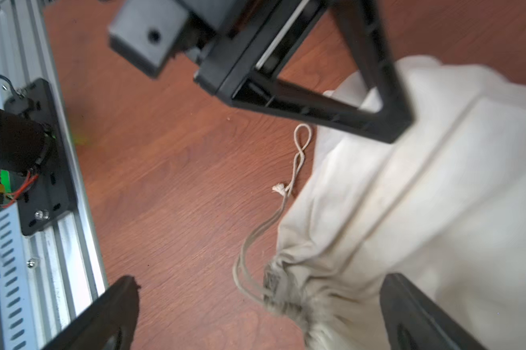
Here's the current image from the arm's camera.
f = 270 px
The soil bag located at (473, 201), relative to the gripper: left side or right side?
A. left B. right
B.
The aluminium rail located at (65, 253): left or right of the hand?
A. left B. right
A.
Should the end effector go left or right so it's aligned with the small tag located at (280, 189)?
A. left B. right
B.
the depth at the small tag located at (280, 189)?
A. 0.475 metres B. 0.270 metres C. 0.154 metres
B.
Forward distance along the gripper's axis, fingertips to the aluminium rail located at (65, 253)?
A. 0.299 metres B. 0.155 metres C. 0.580 metres D. 1.123 metres
B.
The soil bag located at (473, 201): how far in front of the fingers, along the direction the hand points?
A. 0.063 metres B. 0.033 metres C. 0.009 metres D. 0.017 metres
B.
